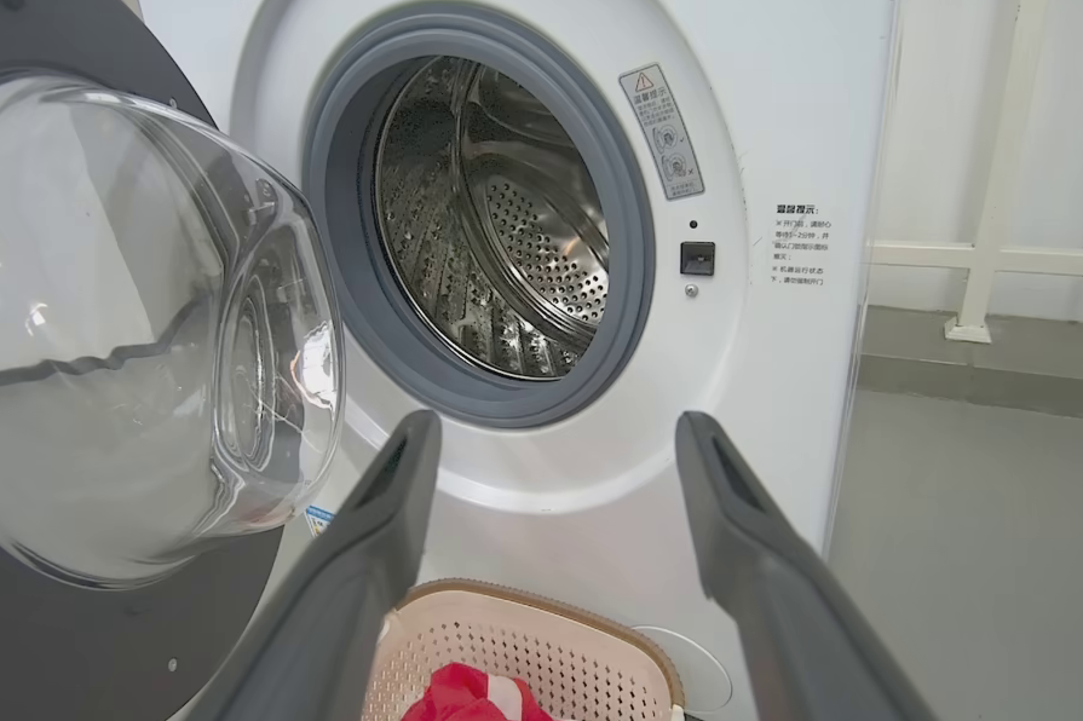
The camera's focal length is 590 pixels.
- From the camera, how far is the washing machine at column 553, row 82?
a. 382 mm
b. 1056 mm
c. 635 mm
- a
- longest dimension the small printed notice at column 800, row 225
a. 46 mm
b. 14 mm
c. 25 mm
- a
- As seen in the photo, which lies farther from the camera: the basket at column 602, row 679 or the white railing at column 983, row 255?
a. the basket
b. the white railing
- b
